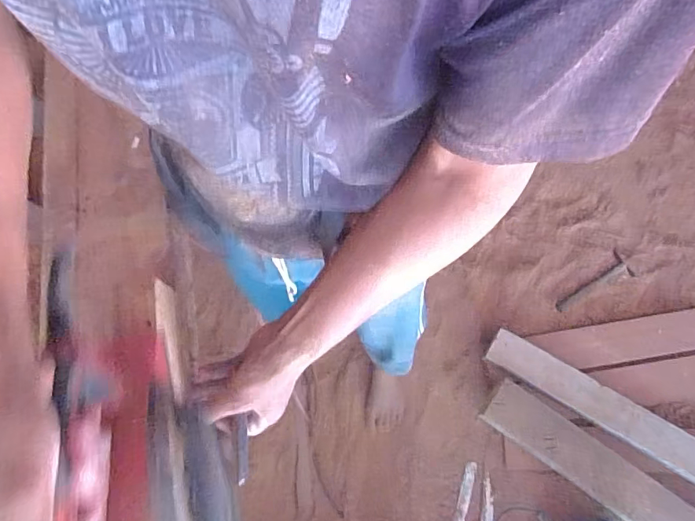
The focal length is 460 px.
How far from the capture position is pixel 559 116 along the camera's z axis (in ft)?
0.870

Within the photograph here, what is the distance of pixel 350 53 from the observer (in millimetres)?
220

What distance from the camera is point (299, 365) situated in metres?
0.430

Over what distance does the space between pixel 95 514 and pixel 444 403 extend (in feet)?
3.325

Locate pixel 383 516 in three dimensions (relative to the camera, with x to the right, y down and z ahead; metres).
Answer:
(0.088, 0.623, 1.072)

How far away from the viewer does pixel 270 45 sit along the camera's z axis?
0.713ft

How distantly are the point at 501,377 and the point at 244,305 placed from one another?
68.7cm

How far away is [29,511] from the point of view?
21.6cm

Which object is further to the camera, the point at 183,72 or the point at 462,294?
the point at 462,294

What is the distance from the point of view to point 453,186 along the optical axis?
33.1cm

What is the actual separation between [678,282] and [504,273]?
46.0cm

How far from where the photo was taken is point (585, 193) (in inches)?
52.42

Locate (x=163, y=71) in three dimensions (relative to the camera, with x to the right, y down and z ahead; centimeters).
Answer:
(-9.6, -9.8, 25.4)

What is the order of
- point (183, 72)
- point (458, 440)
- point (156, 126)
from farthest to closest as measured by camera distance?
point (458, 440)
point (156, 126)
point (183, 72)

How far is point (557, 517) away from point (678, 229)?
0.879m

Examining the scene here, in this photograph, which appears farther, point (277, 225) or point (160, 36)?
point (277, 225)

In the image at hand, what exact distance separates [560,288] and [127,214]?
1.071 m

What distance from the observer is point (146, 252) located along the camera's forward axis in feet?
1.733

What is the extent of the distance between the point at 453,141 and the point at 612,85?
3.57 inches

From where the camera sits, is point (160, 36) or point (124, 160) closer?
point (160, 36)

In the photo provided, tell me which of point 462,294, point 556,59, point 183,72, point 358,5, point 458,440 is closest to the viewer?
point 358,5

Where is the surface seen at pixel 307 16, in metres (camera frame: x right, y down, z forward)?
(-0.016, -0.098, 0.196)

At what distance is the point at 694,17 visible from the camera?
0.212 metres
